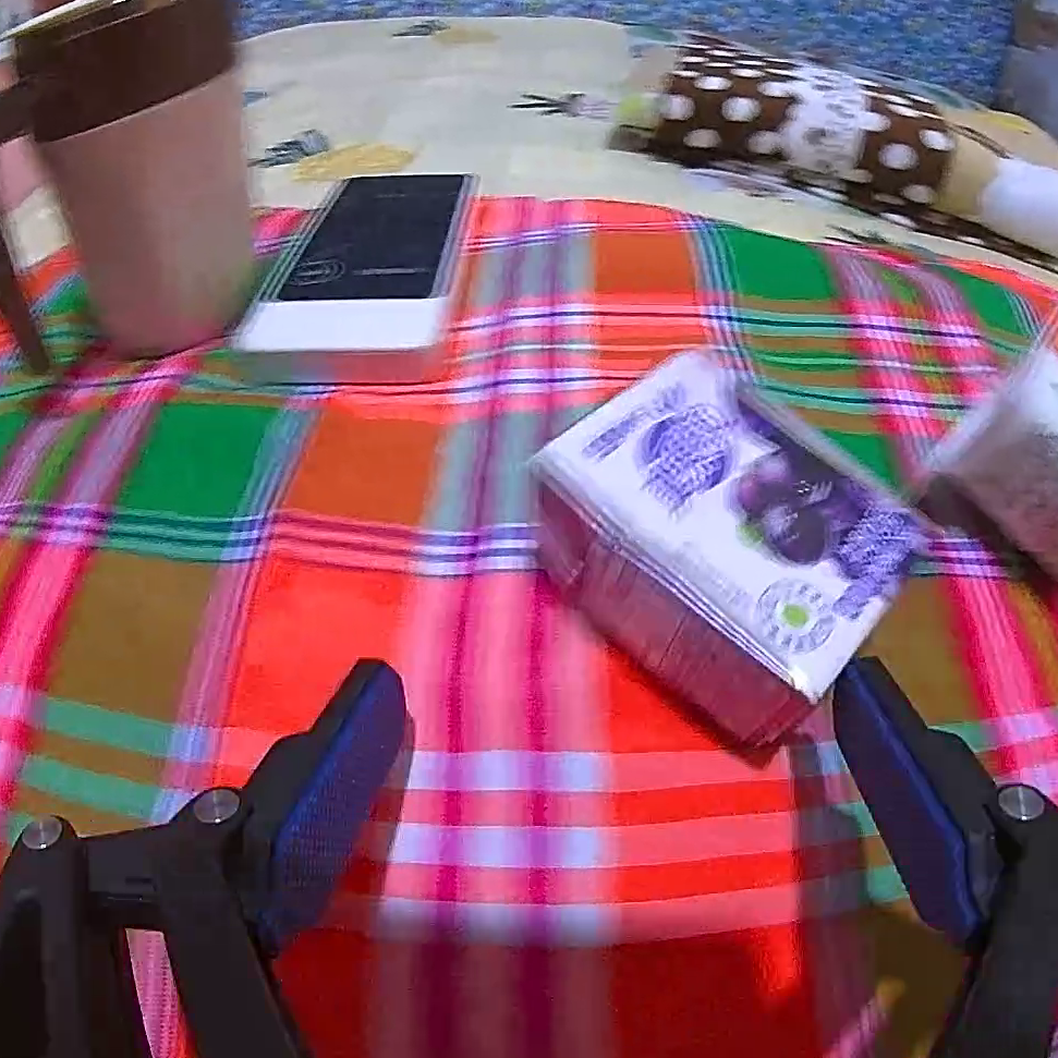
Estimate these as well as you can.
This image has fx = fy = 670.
Query: Depth from the camera, the mug at pixel (125,94) as reference: is the phone at pixel (355,305) closer or farther? Format: JSON
Result: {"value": "farther"}
Query: the spot where the box at pixel (706,527) is: what camera-relative move (left/right, up/down, forward/back) gets the mug at pixel (125,94) there? [inches] Round it. Use signs: + is right and down and forward. Format: JSON
Result: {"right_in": 6, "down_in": 5, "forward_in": 0}
Query: Moving the phone at pixel (355,305) horizontally to reach the box at pixel (706,527): right or left? Format: JSON
Result: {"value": "right"}
Query: Estimate the width of the box at pixel (706,527): is it above 3.8 inches? Format: JSON
Result: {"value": false}
Query: Looking at the plaid cloth at pixel (95,581), would the phone at pixel (355,305) have to come closer to the camera or go farther from it to end up there? Format: JSON
Result: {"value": "closer"}
